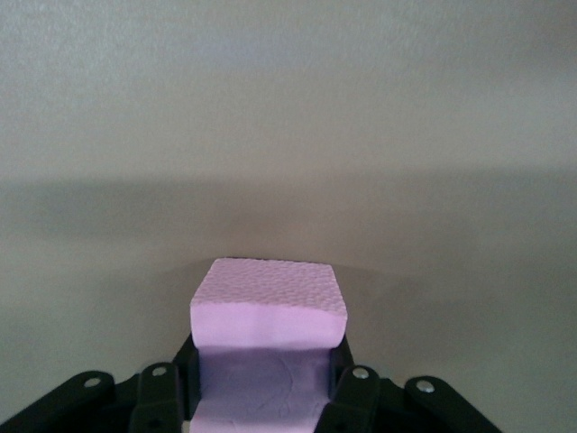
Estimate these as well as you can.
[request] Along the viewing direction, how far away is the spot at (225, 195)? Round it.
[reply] Its depth is about 7 in.
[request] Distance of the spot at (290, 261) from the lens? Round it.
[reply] Roughly 7 in.
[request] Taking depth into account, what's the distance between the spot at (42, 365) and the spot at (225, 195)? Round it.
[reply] Approximately 6 in.
